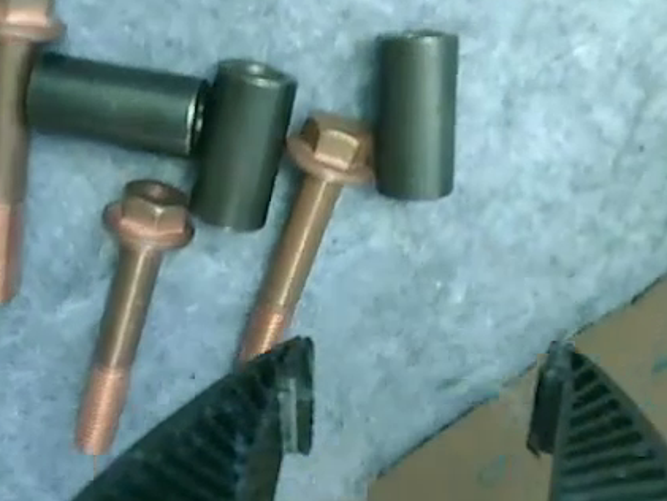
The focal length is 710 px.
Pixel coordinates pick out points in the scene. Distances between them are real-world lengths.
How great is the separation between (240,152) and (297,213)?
0.065 ft

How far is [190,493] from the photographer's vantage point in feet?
0.303

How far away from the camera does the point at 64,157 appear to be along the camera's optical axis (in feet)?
0.554

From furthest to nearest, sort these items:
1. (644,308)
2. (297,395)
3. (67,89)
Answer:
(644,308) > (67,89) > (297,395)

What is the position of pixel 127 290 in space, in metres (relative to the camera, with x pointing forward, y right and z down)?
(0.170, -0.048, 0.009)

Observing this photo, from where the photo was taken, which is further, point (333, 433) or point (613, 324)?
point (333, 433)

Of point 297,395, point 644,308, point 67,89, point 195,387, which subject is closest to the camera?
point 297,395

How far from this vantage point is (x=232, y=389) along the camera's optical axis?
4.43 inches

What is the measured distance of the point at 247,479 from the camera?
97 millimetres

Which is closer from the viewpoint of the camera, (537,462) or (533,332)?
(537,462)

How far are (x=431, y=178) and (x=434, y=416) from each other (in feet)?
0.236

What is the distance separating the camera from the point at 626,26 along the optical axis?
0.509 feet

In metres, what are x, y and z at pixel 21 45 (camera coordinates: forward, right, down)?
(0.148, -0.064, -0.042)

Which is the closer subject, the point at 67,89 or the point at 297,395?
the point at 297,395

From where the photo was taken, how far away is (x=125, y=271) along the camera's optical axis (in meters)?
0.168

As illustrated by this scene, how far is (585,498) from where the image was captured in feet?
0.289

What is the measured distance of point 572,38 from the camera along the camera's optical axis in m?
0.156

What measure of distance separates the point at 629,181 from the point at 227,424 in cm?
11.4

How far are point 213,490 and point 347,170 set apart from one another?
0.267 ft

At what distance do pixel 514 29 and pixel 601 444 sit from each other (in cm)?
9.6

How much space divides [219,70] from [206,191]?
0.085 feet

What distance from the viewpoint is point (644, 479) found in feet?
0.294

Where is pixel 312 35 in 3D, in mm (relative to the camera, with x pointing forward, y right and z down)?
(157, -5, -48)
